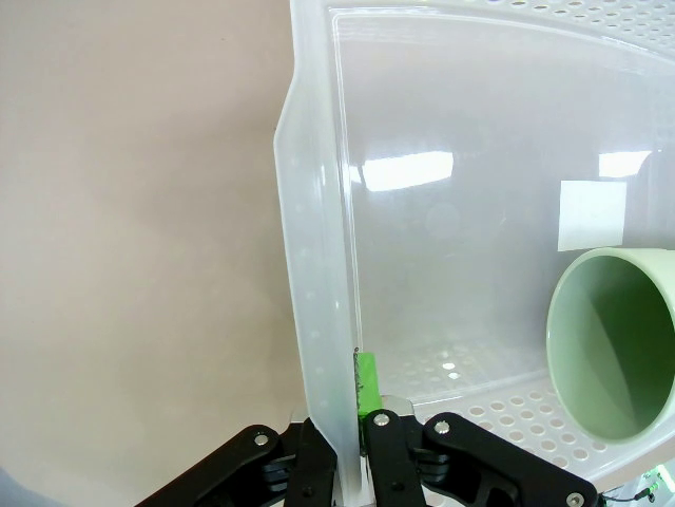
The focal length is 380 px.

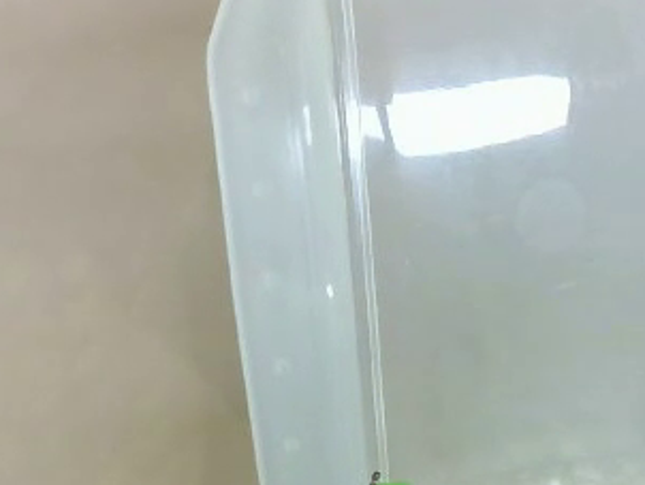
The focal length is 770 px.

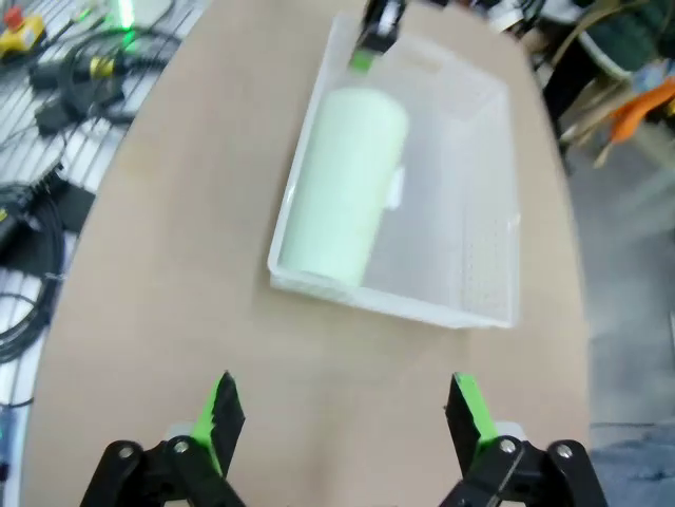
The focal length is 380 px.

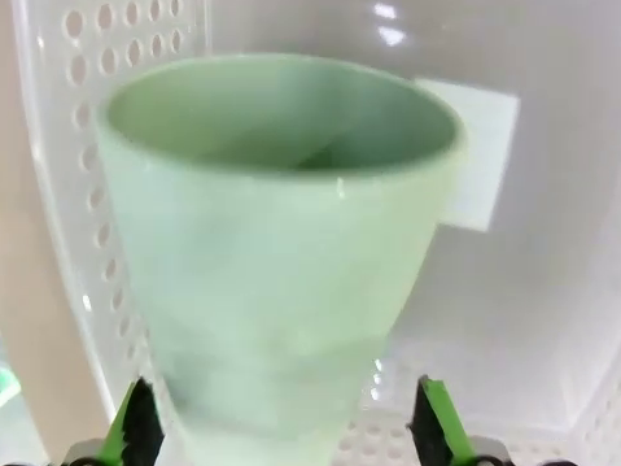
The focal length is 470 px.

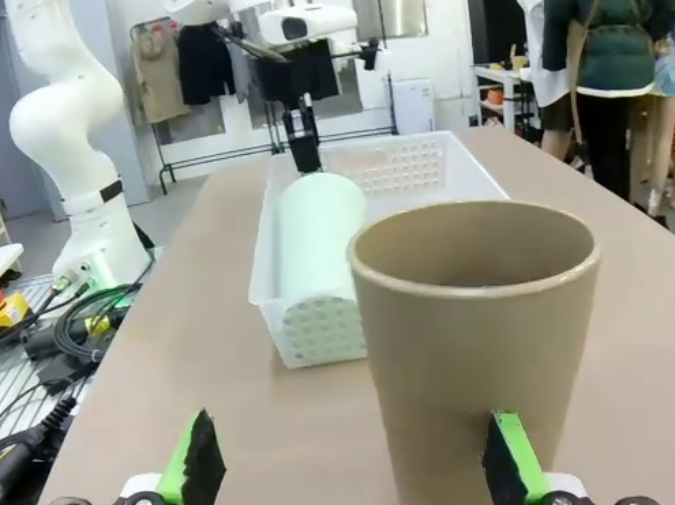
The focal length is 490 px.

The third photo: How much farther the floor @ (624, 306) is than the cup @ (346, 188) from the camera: 156.6 cm.
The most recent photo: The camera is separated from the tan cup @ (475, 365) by 13.3 cm.
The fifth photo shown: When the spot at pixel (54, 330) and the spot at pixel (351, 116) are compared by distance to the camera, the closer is the spot at pixel (54, 330).
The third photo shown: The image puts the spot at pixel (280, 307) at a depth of 32.0 cm.
